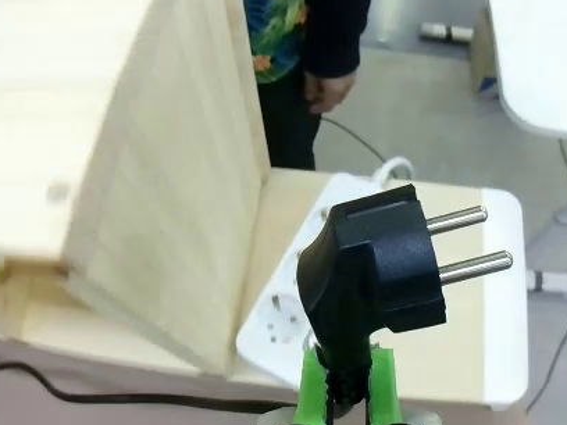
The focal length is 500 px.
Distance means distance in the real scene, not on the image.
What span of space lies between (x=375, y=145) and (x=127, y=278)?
4.815 feet

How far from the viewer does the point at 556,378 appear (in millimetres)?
1213

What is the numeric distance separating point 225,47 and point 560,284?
1.35m

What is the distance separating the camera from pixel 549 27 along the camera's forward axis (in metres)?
0.63

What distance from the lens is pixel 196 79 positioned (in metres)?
0.24

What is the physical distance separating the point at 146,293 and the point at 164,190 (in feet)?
0.15

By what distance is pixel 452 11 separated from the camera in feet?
6.08

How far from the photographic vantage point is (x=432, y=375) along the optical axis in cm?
38.3

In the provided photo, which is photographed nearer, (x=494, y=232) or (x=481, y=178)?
(x=494, y=232)

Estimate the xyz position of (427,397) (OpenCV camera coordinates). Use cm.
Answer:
(11.5, 15.0, 37.6)

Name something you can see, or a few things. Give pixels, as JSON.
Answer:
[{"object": "power strip", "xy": [289, 318]}]

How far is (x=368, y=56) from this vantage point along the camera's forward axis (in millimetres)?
1769

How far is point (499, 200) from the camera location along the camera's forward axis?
0.45 metres

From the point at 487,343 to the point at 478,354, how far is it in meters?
0.01

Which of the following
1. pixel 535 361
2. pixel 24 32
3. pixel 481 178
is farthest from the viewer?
pixel 481 178

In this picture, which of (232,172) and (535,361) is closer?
(232,172)

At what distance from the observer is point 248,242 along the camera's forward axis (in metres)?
0.43

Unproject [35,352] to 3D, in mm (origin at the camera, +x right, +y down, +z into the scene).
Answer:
(-261, 139, 466)
